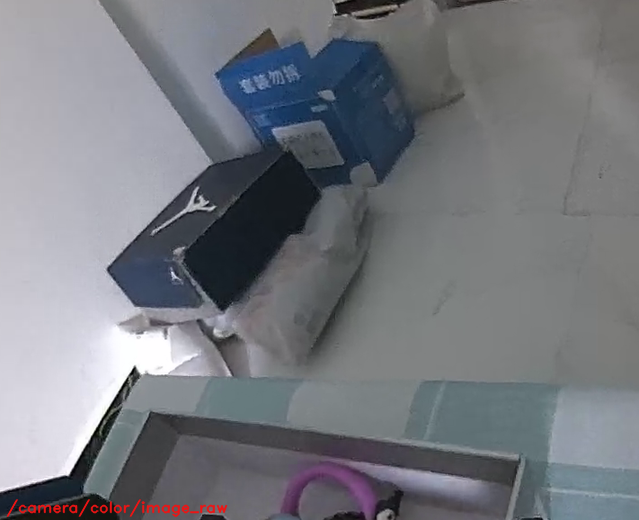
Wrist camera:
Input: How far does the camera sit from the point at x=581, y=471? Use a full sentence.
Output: The range from the camera to the point at x=581, y=471 is 19.2 cm.
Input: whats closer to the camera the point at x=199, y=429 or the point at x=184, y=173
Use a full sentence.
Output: Of the point at x=199, y=429 and the point at x=184, y=173, the shallower in depth is the point at x=199, y=429.
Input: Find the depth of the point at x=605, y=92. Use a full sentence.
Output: The estimated depth of the point at x=605, y=92 from the camera is 117.8 cm.
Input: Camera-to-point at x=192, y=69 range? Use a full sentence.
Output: The image puts the point at x=192, y=69 at a depth of 122.4 cm.
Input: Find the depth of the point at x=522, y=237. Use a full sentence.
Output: In this image, the depth of the point at x=522, y=237 is roughly 93.5 cm.
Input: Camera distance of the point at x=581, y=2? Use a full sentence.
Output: Relative to the camera, the point at x=581, y=2 sits at a depth of 167.8 cm.
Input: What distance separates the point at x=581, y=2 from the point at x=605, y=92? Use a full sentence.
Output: The distance of the point at x=581, y=2 from the point at x=605, y=92 is about 76.2 cm.
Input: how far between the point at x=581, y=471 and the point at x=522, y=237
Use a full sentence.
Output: The distance of the point at x=581, y=471 from the point at x=522, y=237 is about 79.4 cm.
